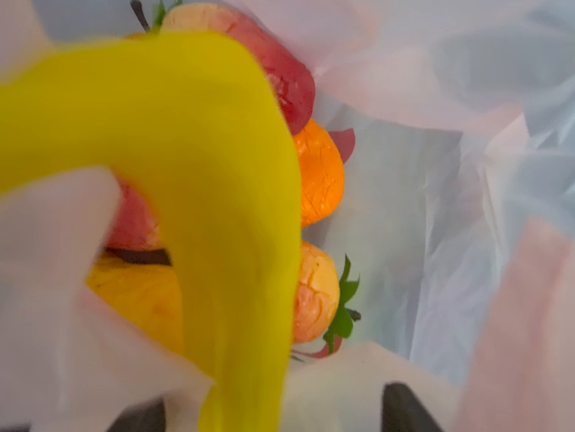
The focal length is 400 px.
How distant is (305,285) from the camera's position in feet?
0.597

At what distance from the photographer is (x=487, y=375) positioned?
10.1cm

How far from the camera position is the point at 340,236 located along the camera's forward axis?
0.792ft

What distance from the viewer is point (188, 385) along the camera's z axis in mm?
135

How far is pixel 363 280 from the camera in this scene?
0.807 feet
